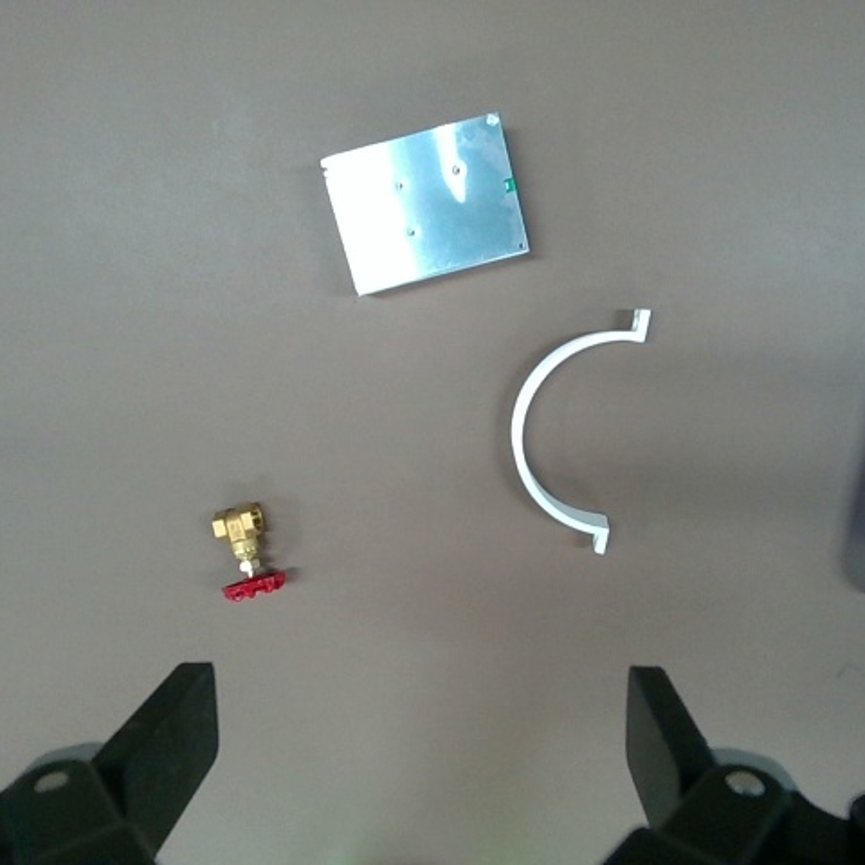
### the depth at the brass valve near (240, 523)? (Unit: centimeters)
57.1

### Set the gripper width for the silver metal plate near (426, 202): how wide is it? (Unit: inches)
5.1

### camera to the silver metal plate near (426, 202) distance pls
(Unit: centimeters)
50.0

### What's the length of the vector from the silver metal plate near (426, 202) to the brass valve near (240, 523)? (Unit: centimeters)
29.4

